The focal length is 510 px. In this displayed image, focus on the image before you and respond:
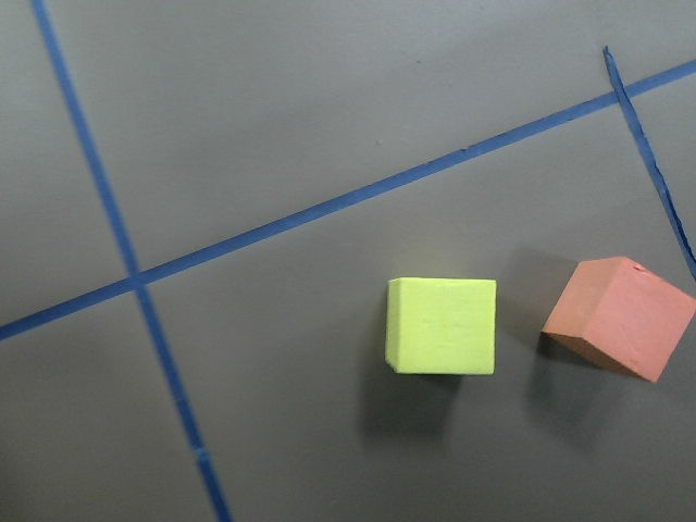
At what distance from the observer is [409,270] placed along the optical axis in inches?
15.02

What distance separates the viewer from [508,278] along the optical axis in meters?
0.38

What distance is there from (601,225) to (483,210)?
0.09m

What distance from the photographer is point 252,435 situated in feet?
1.21

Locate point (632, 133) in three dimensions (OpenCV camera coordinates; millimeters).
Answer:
(223, -103, 396)

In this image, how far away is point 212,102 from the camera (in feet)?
1.26

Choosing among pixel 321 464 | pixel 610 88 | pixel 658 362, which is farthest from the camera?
pixel 610 88

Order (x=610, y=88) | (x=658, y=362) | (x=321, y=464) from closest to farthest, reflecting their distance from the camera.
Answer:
1. (x=658, y=362)
2. (x=321, y=464)
3. (x=610, y=88)

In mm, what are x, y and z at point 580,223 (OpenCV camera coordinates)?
(178, -31, 389)

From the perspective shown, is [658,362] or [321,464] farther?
[321,464]

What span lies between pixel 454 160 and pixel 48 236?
0.31 m

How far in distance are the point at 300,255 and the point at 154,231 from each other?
4.30 inches

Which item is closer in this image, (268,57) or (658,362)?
(658,362)

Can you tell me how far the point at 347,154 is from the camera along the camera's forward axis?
0.39 m

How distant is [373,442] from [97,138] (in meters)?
0.30

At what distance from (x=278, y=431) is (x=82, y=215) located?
215mm

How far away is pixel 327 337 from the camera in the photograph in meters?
0.38

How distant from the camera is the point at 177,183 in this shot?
0.38 metres

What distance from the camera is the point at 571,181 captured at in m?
0.39

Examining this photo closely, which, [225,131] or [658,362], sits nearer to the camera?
[658,362]

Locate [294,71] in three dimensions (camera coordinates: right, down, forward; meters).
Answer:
(-0.042, -0.148, 0.388)

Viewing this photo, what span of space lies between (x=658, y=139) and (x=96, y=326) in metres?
0.45

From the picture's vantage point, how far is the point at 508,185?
1.276 ft
